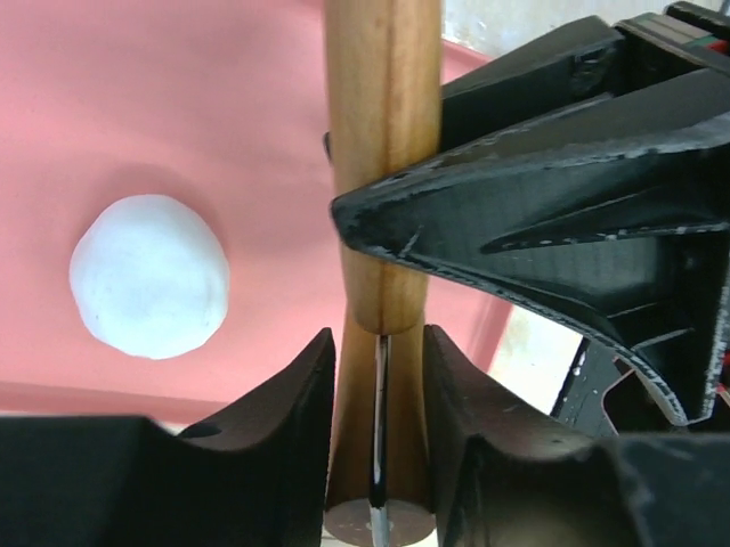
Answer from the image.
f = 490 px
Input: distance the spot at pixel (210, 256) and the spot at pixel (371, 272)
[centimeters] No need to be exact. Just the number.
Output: 13
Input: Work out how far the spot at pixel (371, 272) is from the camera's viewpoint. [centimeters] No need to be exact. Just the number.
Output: 11
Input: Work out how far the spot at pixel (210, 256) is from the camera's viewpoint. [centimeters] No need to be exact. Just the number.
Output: 22
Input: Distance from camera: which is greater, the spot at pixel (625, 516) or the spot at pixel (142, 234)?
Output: spot at pixel (142, 234)
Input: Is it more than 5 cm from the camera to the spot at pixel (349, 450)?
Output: Yes
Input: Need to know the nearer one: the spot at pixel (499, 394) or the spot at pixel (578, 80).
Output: spot at pixel (499, 394)
